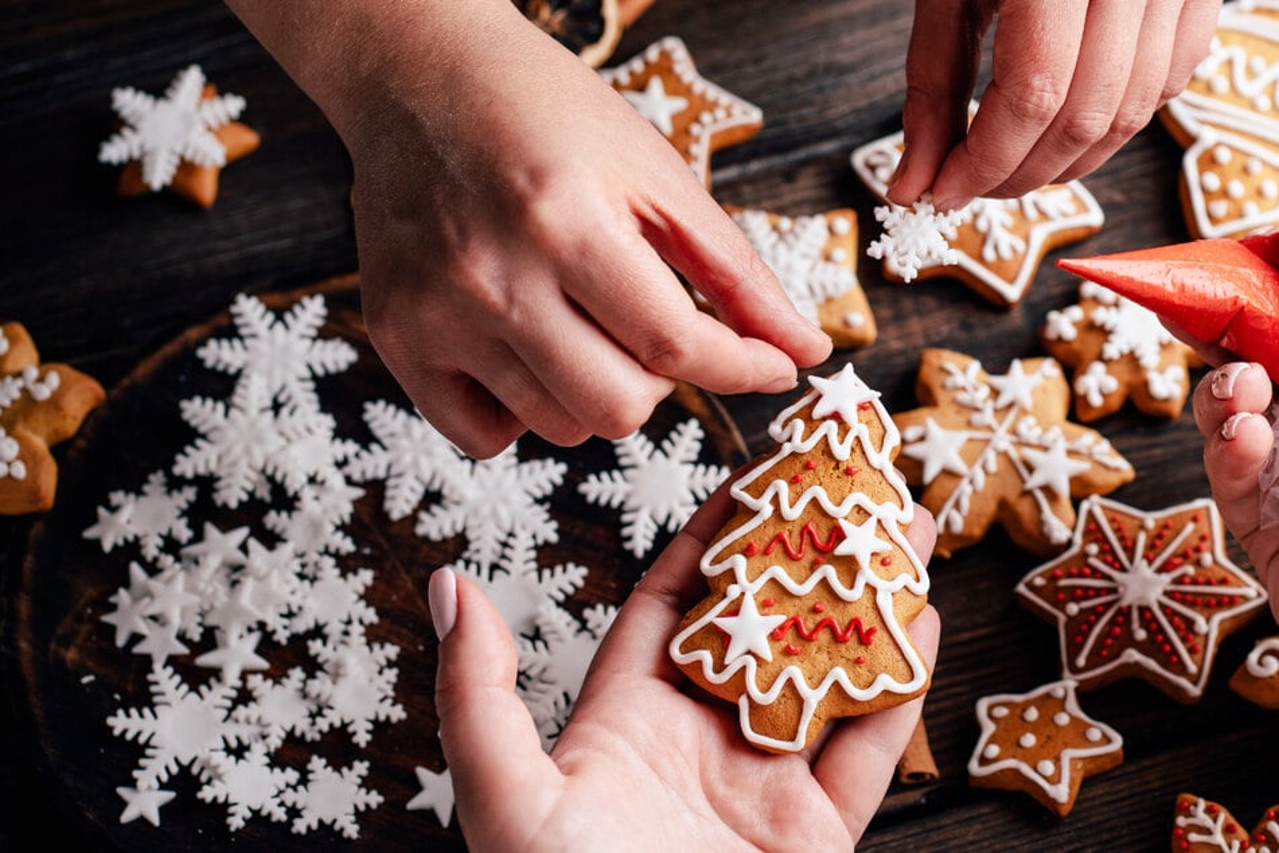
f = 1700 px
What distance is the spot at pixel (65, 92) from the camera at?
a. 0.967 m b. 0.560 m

b. 0.560 m

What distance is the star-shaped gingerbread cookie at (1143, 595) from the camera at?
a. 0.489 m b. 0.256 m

a. 0.489 m

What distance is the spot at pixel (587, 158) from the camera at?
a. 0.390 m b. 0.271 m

a. 0.390 m

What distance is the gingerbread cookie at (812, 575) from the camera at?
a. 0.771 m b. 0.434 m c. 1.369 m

b. 0.434 m

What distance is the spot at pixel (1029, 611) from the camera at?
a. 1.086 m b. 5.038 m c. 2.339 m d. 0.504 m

d. 0.504 m

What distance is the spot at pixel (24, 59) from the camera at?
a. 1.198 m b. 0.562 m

b. 0.562 m

